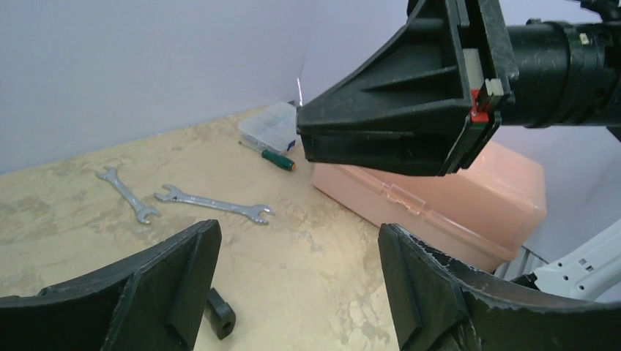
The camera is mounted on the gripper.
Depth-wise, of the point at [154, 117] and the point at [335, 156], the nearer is the point at [335, 156].
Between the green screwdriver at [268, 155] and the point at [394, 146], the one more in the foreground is the point at [394, 146].
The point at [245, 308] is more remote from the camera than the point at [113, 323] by 40.2 cm.
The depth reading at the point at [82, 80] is 55.9 cm.
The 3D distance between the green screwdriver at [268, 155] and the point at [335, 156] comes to 58.3 cm.
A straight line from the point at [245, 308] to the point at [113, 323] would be 43.8 cm long.
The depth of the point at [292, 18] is 84.3 cm.
